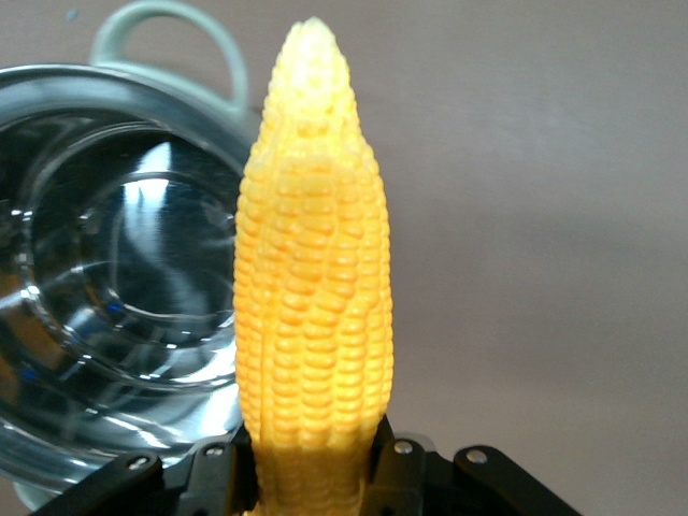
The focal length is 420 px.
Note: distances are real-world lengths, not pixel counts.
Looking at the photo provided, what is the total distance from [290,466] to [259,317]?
0.142ft

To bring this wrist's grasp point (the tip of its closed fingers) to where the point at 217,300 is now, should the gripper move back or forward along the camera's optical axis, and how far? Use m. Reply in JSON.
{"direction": "forward", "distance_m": 0.153}

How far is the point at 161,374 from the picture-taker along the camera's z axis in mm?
312

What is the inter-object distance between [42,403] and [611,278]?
1.455ft

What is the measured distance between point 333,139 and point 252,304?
0.046 metres

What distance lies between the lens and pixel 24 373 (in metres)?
0.268

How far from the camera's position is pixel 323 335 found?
0.104 metres

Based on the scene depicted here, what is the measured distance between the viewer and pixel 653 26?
306mm

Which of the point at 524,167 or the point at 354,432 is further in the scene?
the point at 524,167

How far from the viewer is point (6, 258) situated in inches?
10.68

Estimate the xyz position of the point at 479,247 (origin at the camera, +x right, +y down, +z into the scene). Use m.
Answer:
(0.111, -0.010, 0.348)

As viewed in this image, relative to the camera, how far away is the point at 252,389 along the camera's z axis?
0.112 metres

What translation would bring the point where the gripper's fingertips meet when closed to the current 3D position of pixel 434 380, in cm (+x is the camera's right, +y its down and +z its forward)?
(9.1, 5.1, 21.7)

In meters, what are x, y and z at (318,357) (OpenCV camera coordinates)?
(-0.007, 0.025, 0.105)

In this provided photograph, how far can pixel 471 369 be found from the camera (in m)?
0.379

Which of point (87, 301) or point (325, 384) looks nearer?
point (325, 384)

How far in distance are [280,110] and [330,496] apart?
0.344ft

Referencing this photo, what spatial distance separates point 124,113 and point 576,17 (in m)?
0.314

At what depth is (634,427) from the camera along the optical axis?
1.331 ft

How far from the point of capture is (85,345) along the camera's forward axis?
0.301m

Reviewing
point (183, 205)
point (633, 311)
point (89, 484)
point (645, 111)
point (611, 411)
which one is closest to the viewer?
point (89, 484)

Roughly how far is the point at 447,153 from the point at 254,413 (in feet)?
0.877

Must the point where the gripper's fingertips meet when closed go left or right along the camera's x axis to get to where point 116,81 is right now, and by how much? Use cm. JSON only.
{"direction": "left", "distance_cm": 9.1}

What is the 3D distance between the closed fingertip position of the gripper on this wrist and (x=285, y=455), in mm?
52

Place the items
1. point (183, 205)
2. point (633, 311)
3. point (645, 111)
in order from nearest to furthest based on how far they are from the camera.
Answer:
point (183, 205) < point (645, 111) < point (633, 311)

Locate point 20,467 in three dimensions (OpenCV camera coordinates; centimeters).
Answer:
(-18.4, 11.7, 23.4)

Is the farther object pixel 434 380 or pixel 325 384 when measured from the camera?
pixel 434 380
